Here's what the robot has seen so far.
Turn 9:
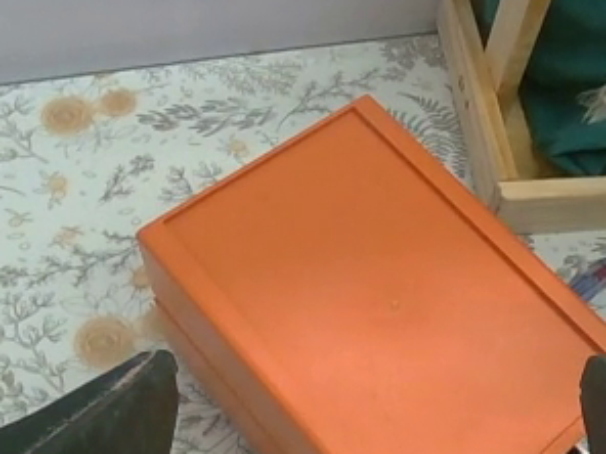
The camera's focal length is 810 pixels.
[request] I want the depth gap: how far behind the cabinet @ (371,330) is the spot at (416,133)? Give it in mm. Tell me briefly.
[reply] The spot at (416,133) sits 256 millimeters further back.
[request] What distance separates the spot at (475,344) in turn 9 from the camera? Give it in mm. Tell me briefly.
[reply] I'd say 406 millimeters.
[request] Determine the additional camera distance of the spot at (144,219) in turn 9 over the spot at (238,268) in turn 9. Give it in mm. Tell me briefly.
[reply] Looks like 187 millimeters.
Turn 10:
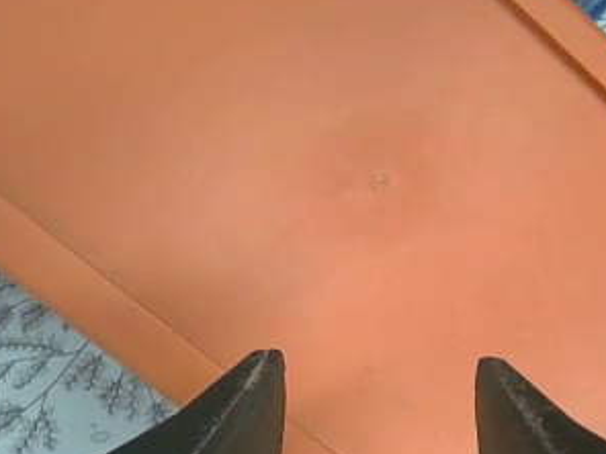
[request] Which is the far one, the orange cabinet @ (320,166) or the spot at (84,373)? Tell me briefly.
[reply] That's the spot at (84,373).
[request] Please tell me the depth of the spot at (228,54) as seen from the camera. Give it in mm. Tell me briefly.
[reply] The depth is 221 millimeters.
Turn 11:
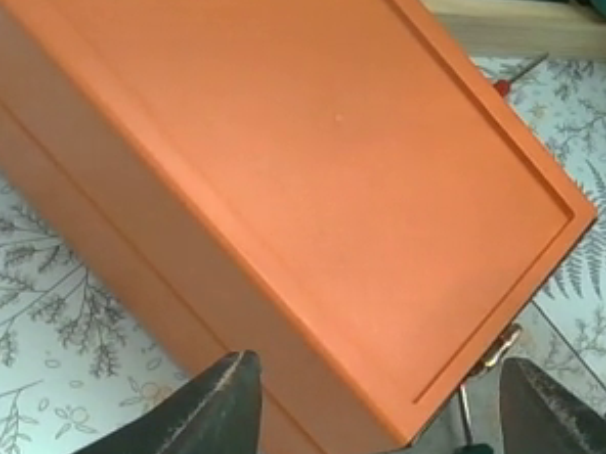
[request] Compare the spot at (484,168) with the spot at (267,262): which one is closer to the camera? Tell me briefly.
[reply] The spot at (267,262) is nearer the lens.
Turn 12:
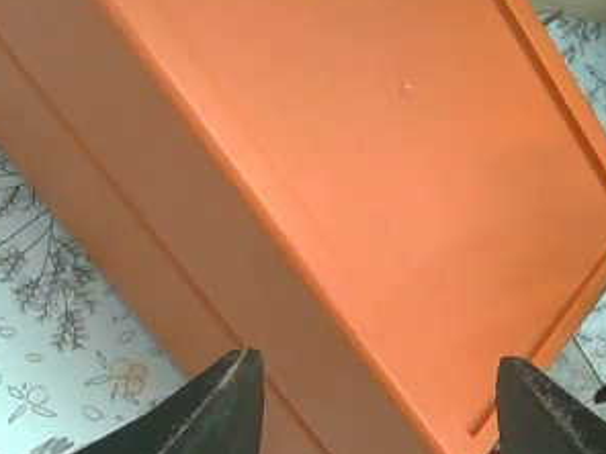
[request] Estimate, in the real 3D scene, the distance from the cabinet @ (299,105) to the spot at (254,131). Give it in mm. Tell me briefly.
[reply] About 20 millimeters.
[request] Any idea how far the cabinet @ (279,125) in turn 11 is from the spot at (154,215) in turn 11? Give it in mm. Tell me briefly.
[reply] approx 62 millimeters
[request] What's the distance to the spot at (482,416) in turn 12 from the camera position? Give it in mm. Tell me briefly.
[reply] Around 274 millimeters.
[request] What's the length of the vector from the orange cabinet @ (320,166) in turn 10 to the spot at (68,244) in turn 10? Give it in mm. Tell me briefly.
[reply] Roughly 69 millimeters in a straight line.
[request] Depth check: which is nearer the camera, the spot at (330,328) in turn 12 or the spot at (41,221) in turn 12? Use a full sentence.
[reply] The spot at (330,328) in turn 12 is closer to the camera.
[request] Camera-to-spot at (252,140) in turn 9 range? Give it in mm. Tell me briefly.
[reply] Its depth is about 656 millimeters.
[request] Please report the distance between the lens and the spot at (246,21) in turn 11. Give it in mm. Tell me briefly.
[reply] It's roughly 346 millimeters from the lens.
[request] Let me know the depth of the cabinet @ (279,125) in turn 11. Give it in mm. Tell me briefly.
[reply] 335 millimeters.
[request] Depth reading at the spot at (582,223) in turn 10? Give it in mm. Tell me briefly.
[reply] Close to 233 millimeters.
